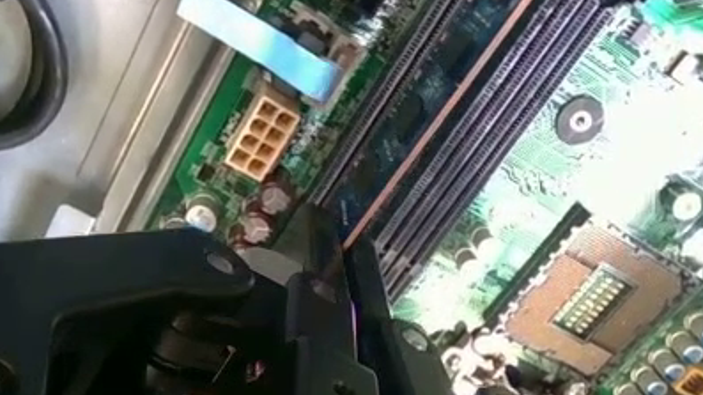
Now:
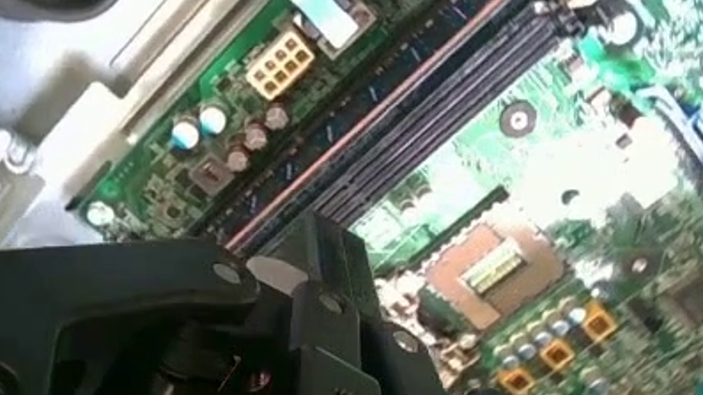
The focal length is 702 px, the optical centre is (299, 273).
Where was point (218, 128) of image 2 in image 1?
[209, 226]
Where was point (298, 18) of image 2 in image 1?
[267, 75]
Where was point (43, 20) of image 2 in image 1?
out of view
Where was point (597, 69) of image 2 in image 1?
[671, 32]
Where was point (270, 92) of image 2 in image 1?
[258, 173]
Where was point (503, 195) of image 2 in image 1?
[582, 215]
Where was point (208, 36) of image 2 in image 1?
[174, 120]
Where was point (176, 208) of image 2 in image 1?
hidden
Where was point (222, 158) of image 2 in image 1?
hidden
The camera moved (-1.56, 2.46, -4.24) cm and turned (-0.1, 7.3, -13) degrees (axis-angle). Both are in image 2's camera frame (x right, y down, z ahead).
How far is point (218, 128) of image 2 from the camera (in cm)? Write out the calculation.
Match in image 1: (209, 226)
Lens distortion: small
Without the rotation = (209, 226) rotated by (0.1, -7.3, 13) degrees = (130, 194)
Parallax in x = 130 - 218 = -88 px
Pixels from centre = 130 - 299 = -169 px
Depth = (focal length * move right - pixels from centre * move ahead) / parallax = (702 * (-1.56) - (-169) * (-4.24)) / (-88) = (-1095.12 - 716.56) / (-88) = -1811.68 / (-88) = 20.6 cm
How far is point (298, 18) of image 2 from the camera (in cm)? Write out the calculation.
Match in image 1: (267, 75)
Lens distortion: small
Without the rotation = (267, 75) rotated by (0.1, -7.3, 13) degrees = (223, 59)
Parallax in x = 223 - 298 = -75 px
Pixels from centre = 223 - 299 = -76 px
Depth = (focal length * move right - pixels from centre * move ahead) / parallax = (702 * (-1.56) - (-76) * (-4.24)) / (-75) = (-1095.12 - 322.24) / (-75) = -1417.36 / (-75) = 18.9 cm
